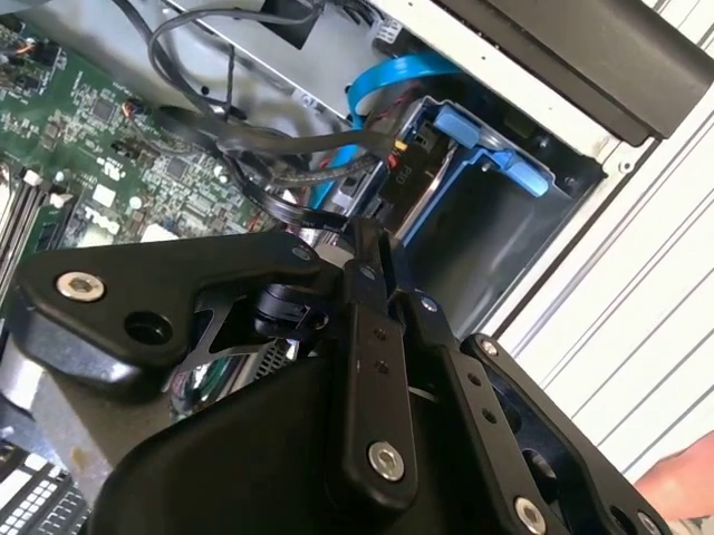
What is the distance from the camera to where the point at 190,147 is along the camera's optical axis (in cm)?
29.9

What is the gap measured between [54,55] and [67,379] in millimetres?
306

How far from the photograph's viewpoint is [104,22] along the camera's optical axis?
289 mm

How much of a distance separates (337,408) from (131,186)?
0.955 ft

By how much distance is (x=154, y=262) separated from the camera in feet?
0.282

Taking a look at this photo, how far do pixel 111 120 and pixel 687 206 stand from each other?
405 mm

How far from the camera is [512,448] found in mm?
80

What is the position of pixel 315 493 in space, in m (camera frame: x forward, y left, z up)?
(0.065, 0.006, -0.034)

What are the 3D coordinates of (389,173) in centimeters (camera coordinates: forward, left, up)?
(16.7, -1.3, 3.5)

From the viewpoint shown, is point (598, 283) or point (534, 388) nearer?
point (534, 388)

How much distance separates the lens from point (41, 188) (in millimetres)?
296

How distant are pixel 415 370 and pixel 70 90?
1.017 feet

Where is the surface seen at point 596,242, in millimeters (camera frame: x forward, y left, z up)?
(322, -177, 17)

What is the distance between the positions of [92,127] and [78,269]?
0.276m

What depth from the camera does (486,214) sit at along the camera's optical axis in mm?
243

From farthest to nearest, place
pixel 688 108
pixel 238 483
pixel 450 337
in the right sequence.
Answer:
1. pixel 688 108
2. pixel 450 337
3. pixel 238 483

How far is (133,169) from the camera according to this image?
1.002 ft

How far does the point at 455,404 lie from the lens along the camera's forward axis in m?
0.088

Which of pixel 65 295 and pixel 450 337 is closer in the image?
pixel 65 295

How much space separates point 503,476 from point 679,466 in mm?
562

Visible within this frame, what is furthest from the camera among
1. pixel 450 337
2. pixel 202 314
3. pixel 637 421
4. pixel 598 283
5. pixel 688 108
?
pixel 637 421

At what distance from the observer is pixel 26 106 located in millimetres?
296
